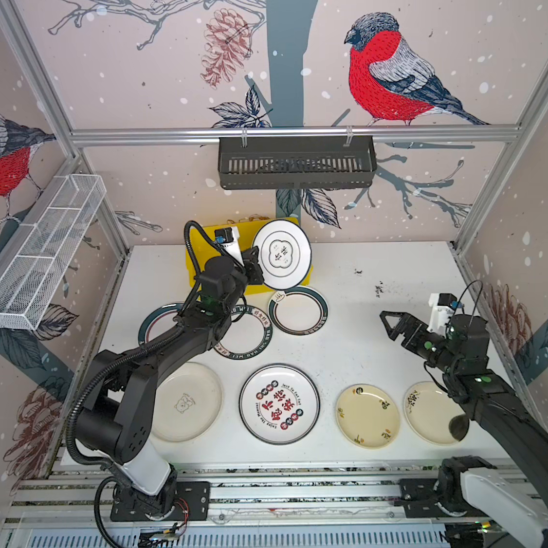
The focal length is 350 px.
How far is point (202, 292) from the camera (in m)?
0.68
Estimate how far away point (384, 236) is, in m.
1.28
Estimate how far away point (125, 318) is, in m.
1.05
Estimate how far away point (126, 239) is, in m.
1.27
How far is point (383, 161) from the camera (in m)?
1.06
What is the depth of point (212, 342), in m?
0.67
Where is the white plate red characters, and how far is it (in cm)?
(279, 404), 87.8 cm
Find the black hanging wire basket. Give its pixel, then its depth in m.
(348, 161), 0.979 m
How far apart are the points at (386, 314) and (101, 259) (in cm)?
91.9
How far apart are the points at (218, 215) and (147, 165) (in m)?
0.28
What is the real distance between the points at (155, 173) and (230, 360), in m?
0.61
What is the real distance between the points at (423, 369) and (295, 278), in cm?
37.3
